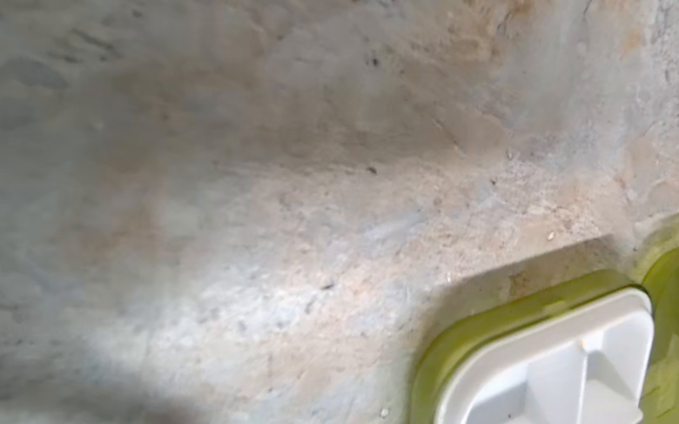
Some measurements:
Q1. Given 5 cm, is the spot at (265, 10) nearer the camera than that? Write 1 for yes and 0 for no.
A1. 0

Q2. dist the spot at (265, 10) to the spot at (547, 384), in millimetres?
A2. 95 mm

